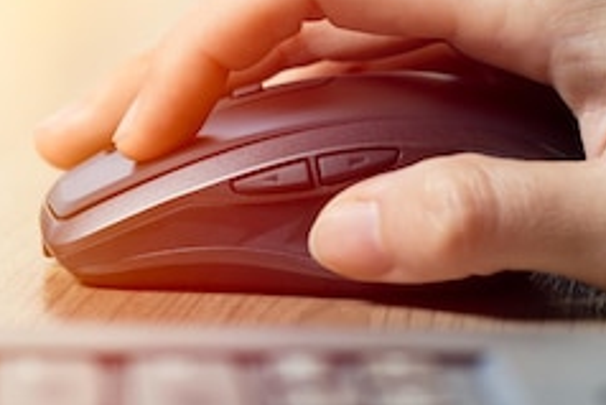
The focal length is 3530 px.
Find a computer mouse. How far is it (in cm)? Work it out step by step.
Pixel: (281, 177)
Endpoints: (47, 253), (556, 95)
Span in pixels = √((556 - 47)² + (253 - 95)²) = 533 px
Real span ≈ 9.8 cm
Distance from the camera = focal length × real span / span in pixels = 3530 × 9.8 / 533 = 64.9 cm
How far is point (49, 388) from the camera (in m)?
0.516
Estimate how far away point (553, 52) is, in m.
0.654
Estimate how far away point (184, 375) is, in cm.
51.9
